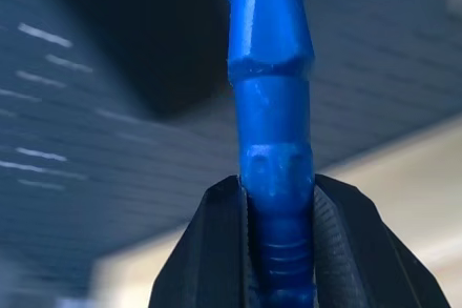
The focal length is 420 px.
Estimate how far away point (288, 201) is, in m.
0.089
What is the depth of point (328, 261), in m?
0.079
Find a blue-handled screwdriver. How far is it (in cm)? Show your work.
Pixel: (270, 58)
Endpoints: (241, 171), (313, 170)
Size in the image = √((313 − 241)² + (171 − 170)²) = 72 px
Physical size ≈ 1.6 cm
Depth = focal length × physical size ÷ size in the image = 420 × 1.6 ÷ 72 = 9.3 cm
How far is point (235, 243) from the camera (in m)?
0.070
